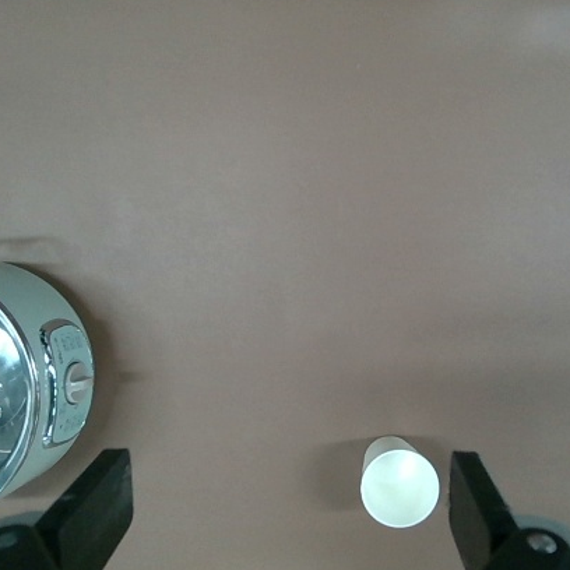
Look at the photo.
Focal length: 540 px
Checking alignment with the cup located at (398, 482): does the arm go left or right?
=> Right, judging by the image.
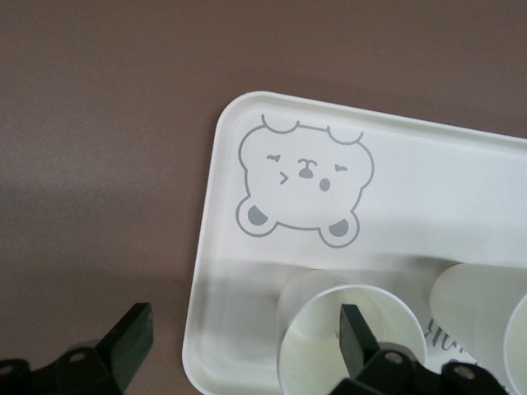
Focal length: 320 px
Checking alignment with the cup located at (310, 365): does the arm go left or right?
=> Right, judging by the image.
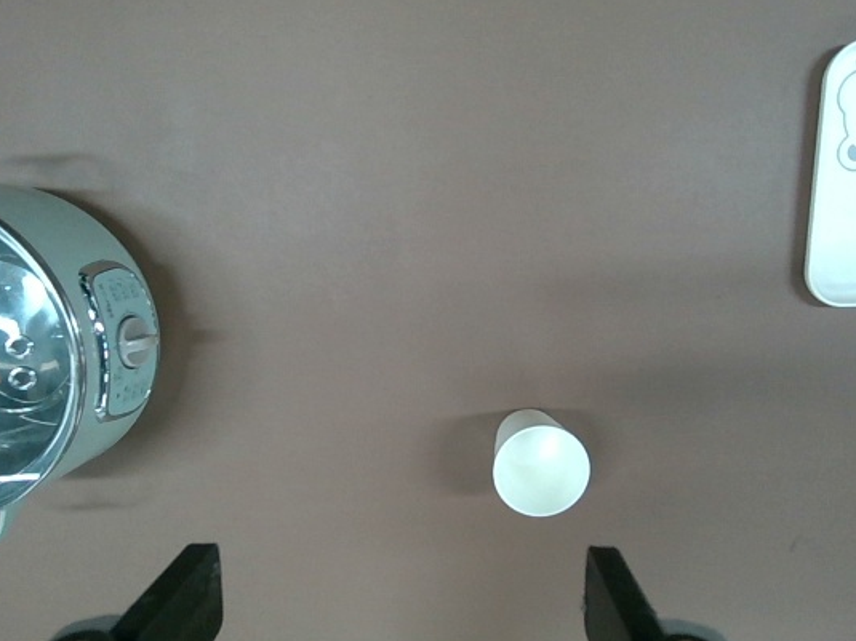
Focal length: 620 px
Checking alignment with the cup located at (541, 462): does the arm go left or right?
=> Right, judging by the image.
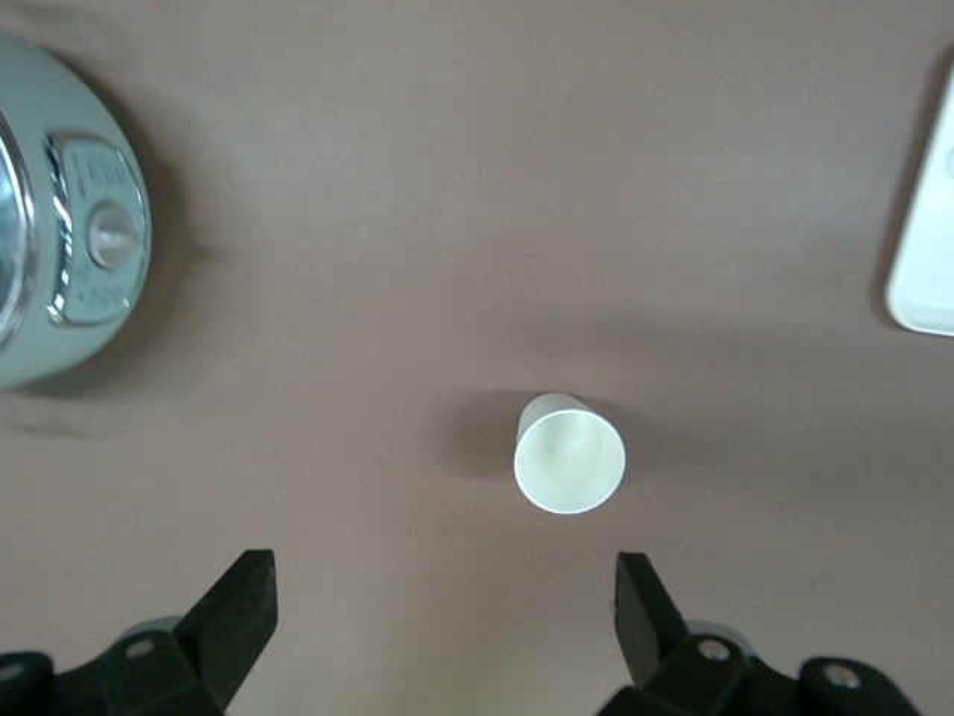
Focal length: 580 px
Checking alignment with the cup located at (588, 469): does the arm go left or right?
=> Right, judging by the image.
